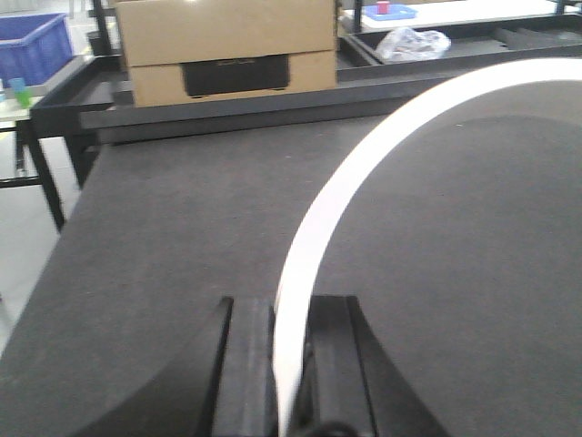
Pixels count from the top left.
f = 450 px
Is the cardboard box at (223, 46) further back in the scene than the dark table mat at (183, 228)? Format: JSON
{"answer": true}
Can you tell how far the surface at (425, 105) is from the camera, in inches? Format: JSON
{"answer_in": 4.6}
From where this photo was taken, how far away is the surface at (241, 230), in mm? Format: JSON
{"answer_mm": 696}
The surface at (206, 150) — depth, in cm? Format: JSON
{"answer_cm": 93.7}
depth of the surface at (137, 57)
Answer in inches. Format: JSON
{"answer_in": 38.2}
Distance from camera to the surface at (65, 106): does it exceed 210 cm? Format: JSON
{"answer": false}
